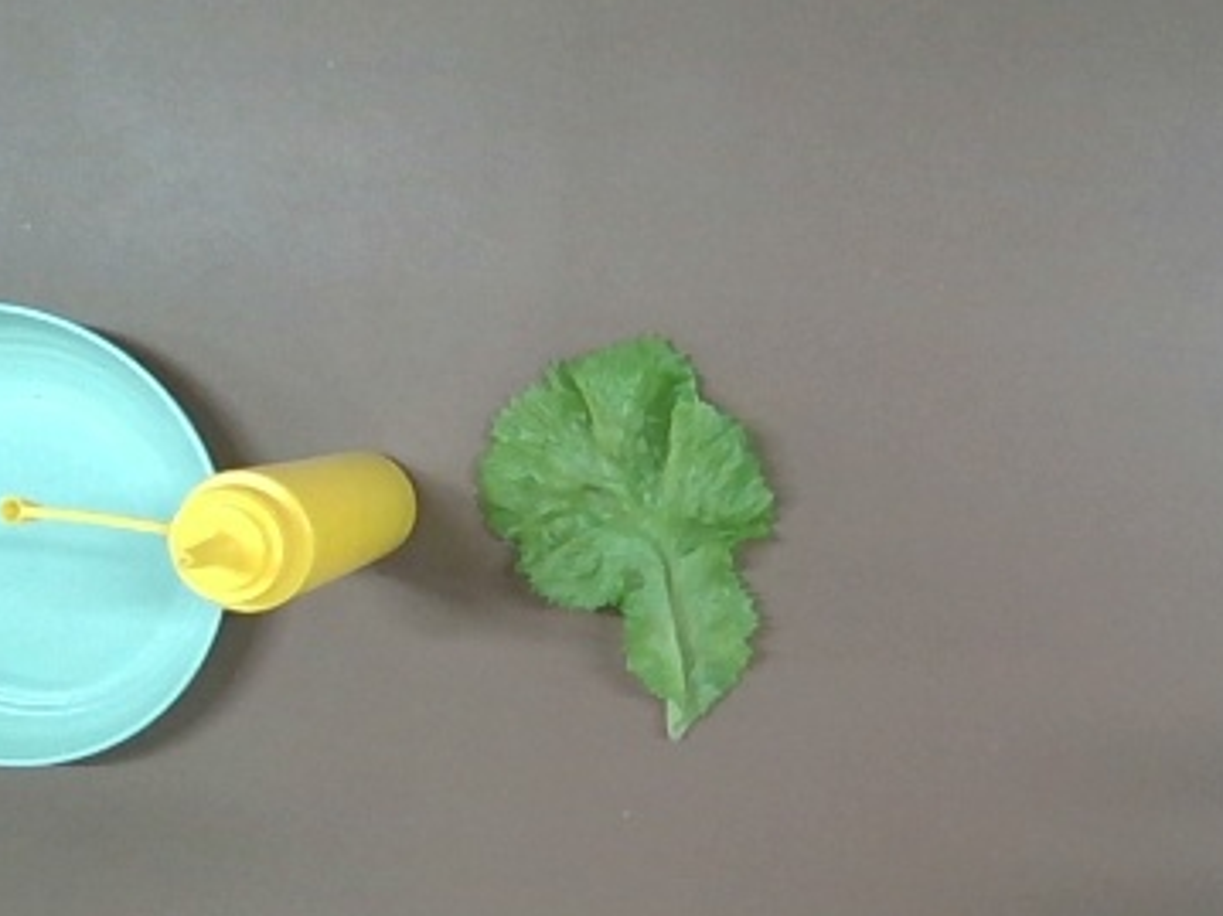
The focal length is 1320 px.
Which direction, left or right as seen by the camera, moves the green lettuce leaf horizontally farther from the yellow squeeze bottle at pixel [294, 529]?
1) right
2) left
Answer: 1
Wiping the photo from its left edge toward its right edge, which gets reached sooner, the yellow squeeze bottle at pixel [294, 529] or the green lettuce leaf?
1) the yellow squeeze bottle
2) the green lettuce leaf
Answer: 1
